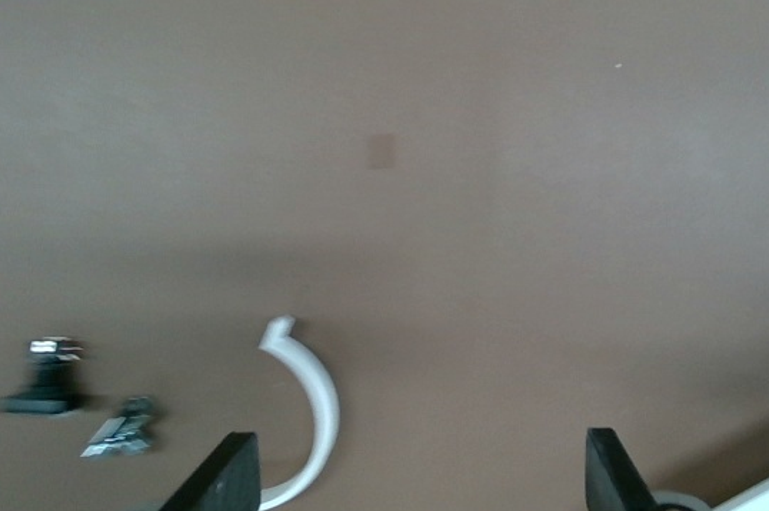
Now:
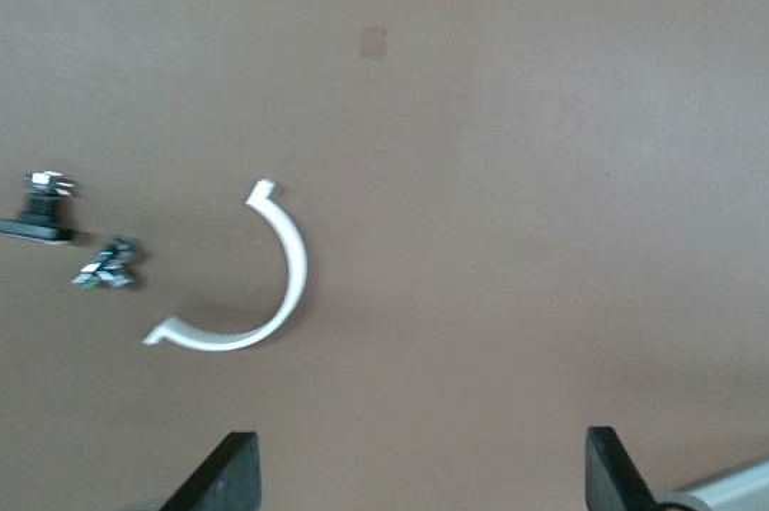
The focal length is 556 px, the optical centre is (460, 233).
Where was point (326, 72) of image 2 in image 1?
[334, 190]
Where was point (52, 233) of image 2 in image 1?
[57, 405]
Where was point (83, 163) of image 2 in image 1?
[88, 322]
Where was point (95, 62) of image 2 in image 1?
[89, 214]
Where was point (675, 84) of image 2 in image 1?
[725, 150]
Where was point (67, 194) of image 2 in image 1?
[74, 358]
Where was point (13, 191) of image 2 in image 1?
[13, 365]
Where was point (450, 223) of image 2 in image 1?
[491, 337]
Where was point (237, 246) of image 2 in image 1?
[260, 391]
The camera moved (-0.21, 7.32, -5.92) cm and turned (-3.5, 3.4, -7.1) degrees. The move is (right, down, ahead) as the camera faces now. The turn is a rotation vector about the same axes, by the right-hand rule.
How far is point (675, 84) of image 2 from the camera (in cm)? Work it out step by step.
In image 1: (725, 150)
Lens distortion: small
With the camera's turn undone = (725, 150) rotated by (3.5, -3.4, 7.1) degrees = (698, 149)
Parallax in y = 149 - 84 = 65 px
Pixels from centre = 149 - 233 = -84 px
Depth = (focal length · move down - pixels from centre · move ahead) / parallax = (556 · 7.32 - (-84) · (-5.92)) / 65 = (4069.92 - 497.28) / 65 = 3572.64 / 65 = 55.0 cm
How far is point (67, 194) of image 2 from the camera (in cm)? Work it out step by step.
In image 1: (74, 358)
Lens distortion: small
With the camera's turn undone = (74, 358) rotated by (3.5, -3.4, 7.1) degrees = (16, 275)
Parallax in y = 275 - 194 = 81 px
Pixels from centre = 275 - 233 = 42 px
Depth = (focal length · move down - pixels from centre · move ahead) / parallax = (556 · 7.32 - 42 · (-5.92)) / 81 = (4069.92 - (-248.64)) / 81 = 4318.56 / 81 = 53.3 cm
